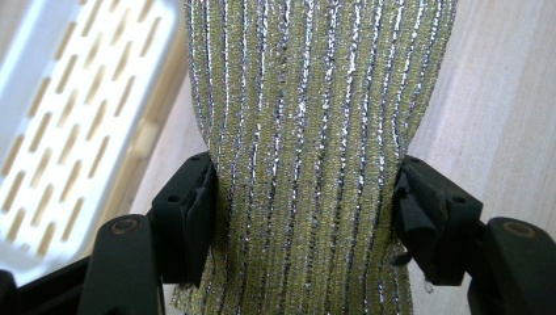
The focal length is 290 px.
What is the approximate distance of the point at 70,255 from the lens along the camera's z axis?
13.0cm

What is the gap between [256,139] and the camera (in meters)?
0.084

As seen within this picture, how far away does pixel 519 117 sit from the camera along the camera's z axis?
132mm

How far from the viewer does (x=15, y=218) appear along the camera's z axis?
0.138 m

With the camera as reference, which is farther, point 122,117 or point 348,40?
point 122,117

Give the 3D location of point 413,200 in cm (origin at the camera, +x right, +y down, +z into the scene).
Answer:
(3.8, 1.2, 7.9)

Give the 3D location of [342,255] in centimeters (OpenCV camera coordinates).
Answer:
(2.0, 3.0, 8.7)

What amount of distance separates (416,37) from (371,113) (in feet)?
0.076

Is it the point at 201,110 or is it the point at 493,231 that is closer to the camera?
the point at 493,231

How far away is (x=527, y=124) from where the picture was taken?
0.431 feet

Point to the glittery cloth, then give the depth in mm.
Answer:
[308, 131], 82 mm

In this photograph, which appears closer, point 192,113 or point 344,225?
point 344,225

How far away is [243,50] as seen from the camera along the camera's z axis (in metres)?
0.080

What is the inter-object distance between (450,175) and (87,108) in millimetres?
178

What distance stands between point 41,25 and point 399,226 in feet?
0.625

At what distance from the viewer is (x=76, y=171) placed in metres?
0.137

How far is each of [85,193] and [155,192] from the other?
0.101ft

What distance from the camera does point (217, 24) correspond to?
0.261 ft
